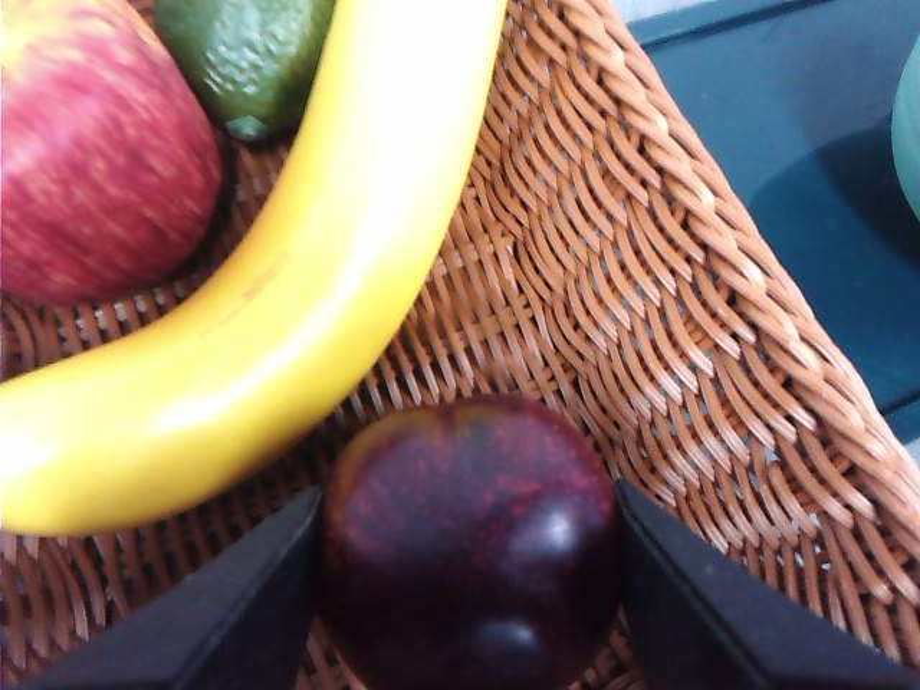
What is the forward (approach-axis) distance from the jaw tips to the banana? About 2.5 cm along the axis.
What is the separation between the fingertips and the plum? I'd put it at 2.9 cm.
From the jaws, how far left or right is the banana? Approximately 4.4 cm to the left.
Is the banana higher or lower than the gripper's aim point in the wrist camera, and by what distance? About 3.2 cm up.
